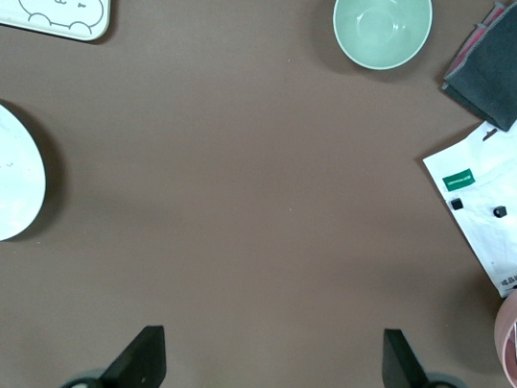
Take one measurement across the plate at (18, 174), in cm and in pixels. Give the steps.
True size ≈ 16.3 cm
Opposite edges: (18, 121), (18, 232)
Size in the image = 232 - 121 = 111 px
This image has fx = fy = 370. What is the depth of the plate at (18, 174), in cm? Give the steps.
Distance = focal length × true size / size in the image = 370 × 16.3 / 111 = 54.3 cm
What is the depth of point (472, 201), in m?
0.55
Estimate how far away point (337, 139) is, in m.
0.54
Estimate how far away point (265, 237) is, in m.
0.58
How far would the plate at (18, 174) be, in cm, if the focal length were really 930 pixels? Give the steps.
Distance = focal length × true size / size in the image = 930 × 16.3 / 111 = 136.6 cm
